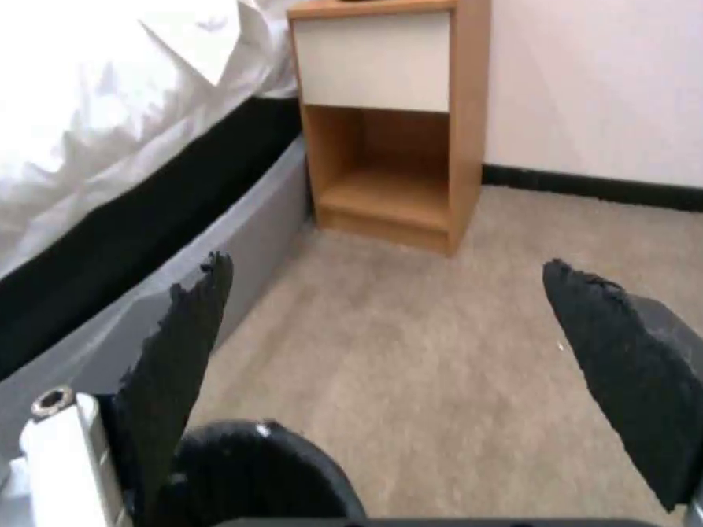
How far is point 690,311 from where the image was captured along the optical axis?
0.72 meters

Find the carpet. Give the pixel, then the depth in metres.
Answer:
(407, 356), 0.744 metres

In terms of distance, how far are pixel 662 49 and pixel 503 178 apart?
1.332 feet

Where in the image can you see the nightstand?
(397, 121)

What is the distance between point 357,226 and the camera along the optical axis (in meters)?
1.04

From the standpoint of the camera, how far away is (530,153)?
105.3 cm

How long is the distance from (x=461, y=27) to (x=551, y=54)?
346mm

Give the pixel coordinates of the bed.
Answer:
(99,167)

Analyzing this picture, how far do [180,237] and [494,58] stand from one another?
2.760 ft

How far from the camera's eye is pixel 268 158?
0.94 meters

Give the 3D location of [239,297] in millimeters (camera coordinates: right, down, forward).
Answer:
(-244, 56, 841)

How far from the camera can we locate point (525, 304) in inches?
31.29

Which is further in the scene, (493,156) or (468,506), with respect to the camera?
(493,156)

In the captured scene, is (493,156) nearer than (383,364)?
No

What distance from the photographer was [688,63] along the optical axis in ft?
2.71

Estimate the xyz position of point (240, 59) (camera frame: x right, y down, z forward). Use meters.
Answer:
(-0.212, -0.294, 0.738)

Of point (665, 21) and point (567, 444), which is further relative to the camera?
point (665, 21)

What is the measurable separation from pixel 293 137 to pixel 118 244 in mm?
493

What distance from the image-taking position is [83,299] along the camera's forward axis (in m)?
0.61

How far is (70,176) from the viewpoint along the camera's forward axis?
0.55 metres
